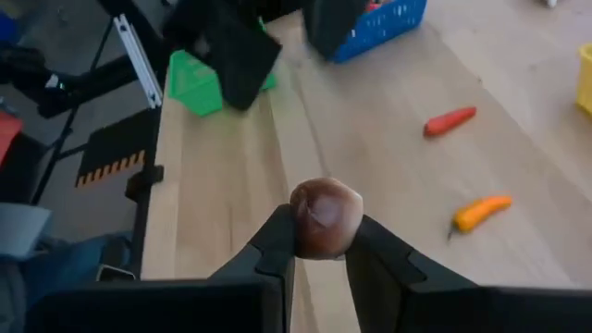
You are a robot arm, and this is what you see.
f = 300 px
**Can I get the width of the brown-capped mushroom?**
Approximately 1.9 centimeters

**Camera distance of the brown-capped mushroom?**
Approximately 8.7 centimeters

